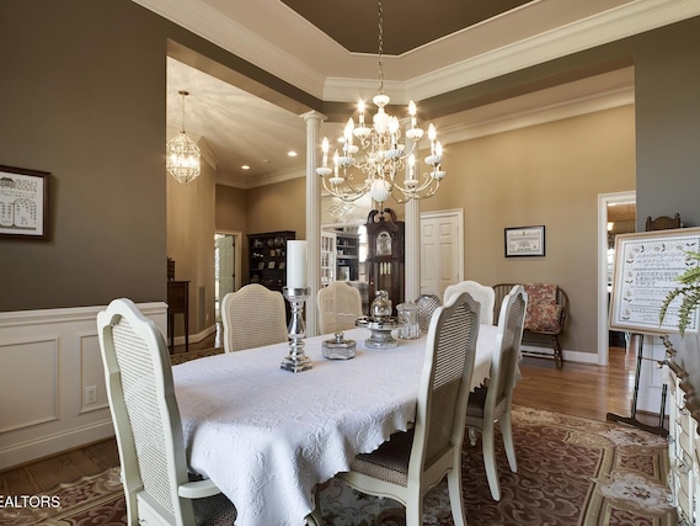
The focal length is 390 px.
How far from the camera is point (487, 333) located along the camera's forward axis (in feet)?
8.12

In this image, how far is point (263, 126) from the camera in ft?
18.2

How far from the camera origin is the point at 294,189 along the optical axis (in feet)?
25.7

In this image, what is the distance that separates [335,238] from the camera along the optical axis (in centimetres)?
726

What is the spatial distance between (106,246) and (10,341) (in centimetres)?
74

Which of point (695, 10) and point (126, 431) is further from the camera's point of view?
point (695, 10)

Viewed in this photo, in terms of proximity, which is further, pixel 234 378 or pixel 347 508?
pixel 347 508

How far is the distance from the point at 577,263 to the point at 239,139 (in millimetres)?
5148

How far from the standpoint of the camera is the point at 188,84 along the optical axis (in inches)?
167

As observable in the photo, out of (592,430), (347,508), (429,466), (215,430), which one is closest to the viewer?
(215,430)

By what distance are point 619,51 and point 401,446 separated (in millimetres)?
3578

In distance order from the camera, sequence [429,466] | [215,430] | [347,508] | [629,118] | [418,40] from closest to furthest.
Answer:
1. [215,430]
2. [429,466]
3. [347,508]
4. [418,40]
5. [629,118]

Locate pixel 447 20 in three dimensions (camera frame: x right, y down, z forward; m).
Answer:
(0.81, -2.01, 3.23)

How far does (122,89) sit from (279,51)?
1597 millimetres

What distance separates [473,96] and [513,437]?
124 inches

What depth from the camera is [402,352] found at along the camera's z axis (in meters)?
1.98

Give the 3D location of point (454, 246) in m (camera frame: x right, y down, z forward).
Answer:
(1.55, -0.24, 5.79)

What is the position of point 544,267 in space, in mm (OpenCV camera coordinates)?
(2530, 63, 5090)

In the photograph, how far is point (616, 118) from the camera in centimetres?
459

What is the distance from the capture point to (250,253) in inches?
337

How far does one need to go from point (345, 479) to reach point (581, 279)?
14.7ft

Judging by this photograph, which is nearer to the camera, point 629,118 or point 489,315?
point 489,315

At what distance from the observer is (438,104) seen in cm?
418
